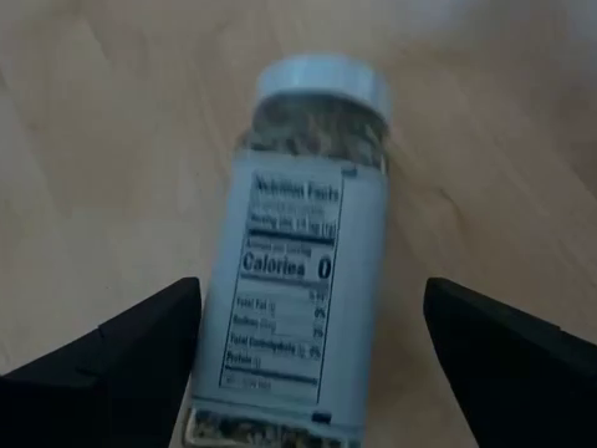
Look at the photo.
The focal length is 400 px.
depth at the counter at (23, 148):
15.4 centimetres
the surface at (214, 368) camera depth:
9.1 centimetres
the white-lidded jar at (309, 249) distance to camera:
9.7 centimetres
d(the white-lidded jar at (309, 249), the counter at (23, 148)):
13.2 centimetres
